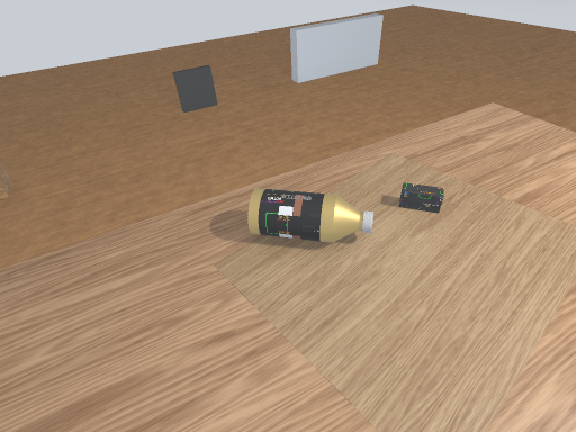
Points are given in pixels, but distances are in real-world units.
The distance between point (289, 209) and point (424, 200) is 8.7 in.
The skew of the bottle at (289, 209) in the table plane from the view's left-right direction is 12 deg.
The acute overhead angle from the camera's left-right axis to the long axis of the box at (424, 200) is 18 deg.
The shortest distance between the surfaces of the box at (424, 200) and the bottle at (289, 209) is 3.2 in.
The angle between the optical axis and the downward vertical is 50 deg.
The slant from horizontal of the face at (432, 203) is 90 deg.
